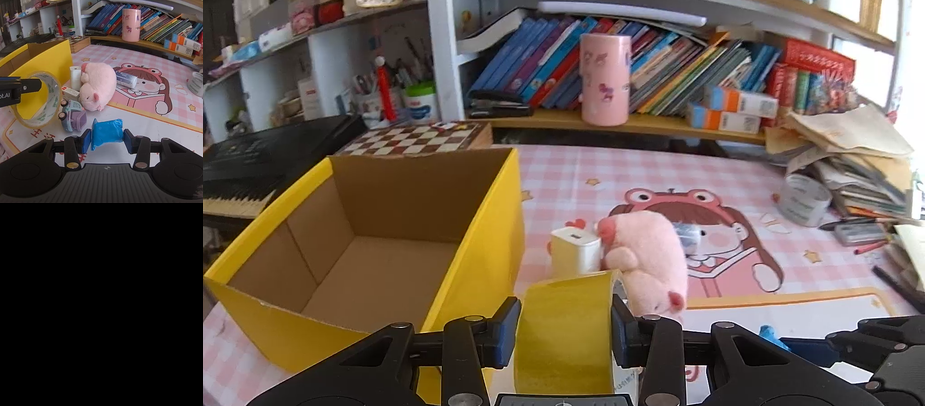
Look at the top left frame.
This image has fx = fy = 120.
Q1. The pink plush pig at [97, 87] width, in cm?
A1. 7.2 cm

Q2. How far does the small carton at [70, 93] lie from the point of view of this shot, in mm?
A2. It's roughly 249 mm from the lens.

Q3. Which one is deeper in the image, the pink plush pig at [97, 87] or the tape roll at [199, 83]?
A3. The tape roll lies farther out.

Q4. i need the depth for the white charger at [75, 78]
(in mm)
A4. I'd say 248 mm.

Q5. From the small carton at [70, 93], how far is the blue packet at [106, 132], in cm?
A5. Estimated: 15.6 cm.

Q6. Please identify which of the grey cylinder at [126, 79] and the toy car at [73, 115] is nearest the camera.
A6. The nearer one is the toy car.

